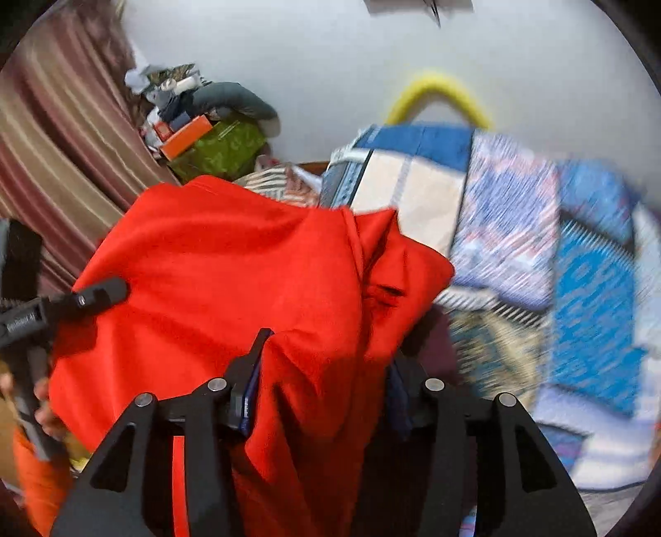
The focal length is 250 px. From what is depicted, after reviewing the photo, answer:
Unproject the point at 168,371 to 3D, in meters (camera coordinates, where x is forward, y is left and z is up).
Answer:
(0.110, 0.081, -0.052)

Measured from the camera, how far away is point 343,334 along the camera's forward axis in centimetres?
8.9

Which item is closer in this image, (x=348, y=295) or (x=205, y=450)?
(x=205, y=450)

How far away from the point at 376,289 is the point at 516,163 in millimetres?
400

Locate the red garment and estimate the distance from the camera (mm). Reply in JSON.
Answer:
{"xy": [248, 269], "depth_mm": 138}

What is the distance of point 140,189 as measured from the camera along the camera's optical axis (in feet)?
3.90

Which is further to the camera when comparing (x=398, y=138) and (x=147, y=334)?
(x=398, y=138)

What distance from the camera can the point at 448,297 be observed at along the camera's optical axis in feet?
0.94

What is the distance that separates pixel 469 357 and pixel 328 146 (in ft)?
4.54

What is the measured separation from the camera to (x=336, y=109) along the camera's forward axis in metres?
1.10

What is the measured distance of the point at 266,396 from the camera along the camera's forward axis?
0.08 metres

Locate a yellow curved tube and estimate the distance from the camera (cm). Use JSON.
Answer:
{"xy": [438, 91], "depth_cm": 79.9}

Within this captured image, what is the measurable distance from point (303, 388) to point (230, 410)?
0.03 meters

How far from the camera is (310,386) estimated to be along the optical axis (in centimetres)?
8.1

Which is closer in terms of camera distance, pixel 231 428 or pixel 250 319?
pixel 231 428

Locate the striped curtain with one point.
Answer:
(54, 145)

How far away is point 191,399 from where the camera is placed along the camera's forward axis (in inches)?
2.63

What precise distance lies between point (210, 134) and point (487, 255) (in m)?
1.30

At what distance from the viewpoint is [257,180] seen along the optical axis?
2.740 feet

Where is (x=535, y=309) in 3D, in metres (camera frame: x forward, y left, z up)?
(0.216, -0.247, -0.041)

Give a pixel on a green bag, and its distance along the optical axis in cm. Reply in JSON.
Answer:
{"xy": [223, 145], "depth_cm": 114.1}
